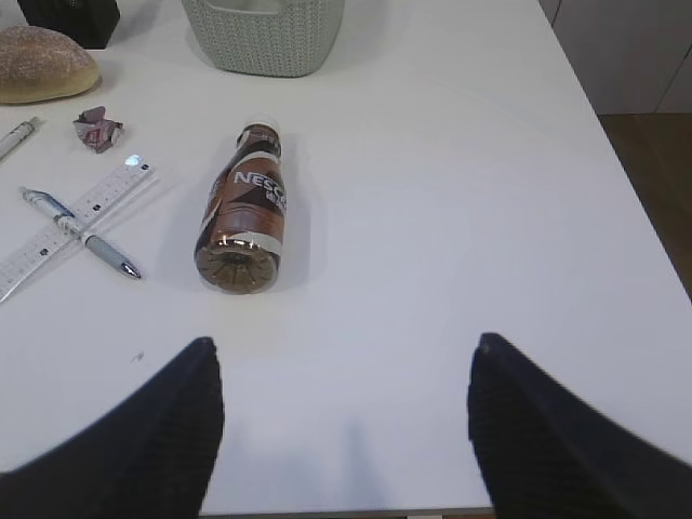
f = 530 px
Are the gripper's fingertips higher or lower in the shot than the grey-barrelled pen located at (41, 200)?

lower

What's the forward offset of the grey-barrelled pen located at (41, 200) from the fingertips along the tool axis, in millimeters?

311 mm

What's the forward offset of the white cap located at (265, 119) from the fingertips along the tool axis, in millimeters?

357 mm

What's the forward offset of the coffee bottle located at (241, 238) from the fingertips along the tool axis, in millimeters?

214 mm

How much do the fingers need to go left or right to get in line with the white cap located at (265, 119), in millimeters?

left by 60 mm

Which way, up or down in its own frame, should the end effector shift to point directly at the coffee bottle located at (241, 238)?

down

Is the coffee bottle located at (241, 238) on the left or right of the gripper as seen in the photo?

left

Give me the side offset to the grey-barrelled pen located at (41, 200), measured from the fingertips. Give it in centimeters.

left by 23.6 cm

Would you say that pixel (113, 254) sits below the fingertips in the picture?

no

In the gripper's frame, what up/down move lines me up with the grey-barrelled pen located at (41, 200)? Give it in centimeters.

down by 7.6 cm

